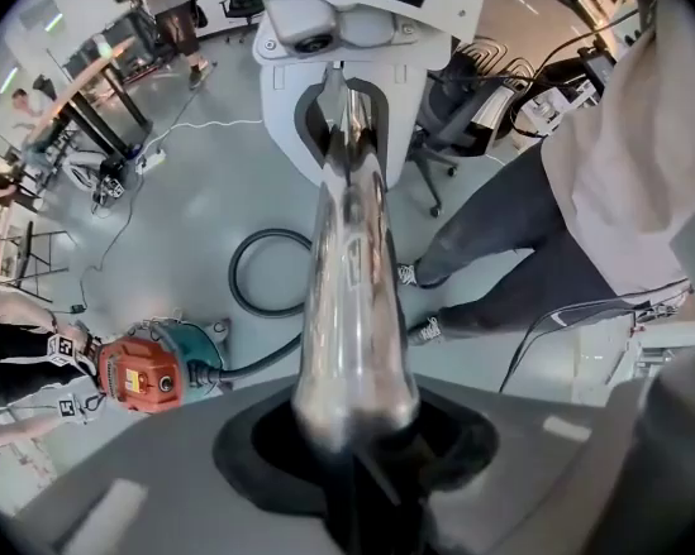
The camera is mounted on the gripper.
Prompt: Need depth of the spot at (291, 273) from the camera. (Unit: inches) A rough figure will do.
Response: Around 33 in.

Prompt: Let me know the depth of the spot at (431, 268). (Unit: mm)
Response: About 764 mm.

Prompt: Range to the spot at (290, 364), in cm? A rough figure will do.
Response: Close to 77 cm.

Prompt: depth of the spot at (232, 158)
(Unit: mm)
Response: About 935 mm.

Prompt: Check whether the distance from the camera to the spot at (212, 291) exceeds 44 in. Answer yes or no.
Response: No.

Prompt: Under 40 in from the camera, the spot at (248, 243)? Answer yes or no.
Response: Yes.

